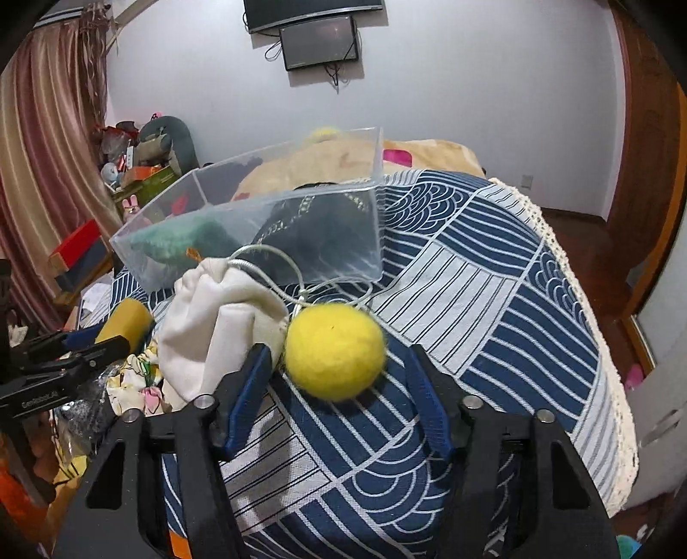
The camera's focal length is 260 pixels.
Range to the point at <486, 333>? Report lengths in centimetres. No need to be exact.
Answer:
around 13 cm
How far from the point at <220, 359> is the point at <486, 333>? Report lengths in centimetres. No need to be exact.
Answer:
around 13 cm
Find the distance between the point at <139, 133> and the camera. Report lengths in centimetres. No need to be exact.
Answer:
around 128 cm
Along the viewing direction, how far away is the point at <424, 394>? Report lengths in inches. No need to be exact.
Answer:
around 3 in
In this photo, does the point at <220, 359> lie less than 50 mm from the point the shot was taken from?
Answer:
no
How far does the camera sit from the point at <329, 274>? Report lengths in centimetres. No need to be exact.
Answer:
around 18 cm
